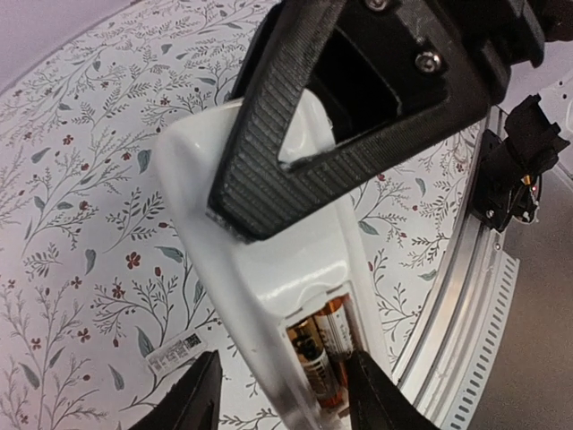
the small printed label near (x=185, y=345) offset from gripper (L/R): left by 9 centimeters
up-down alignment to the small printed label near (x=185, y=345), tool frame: down by 13 centimeters
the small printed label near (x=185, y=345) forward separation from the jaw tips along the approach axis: 11 centimeters
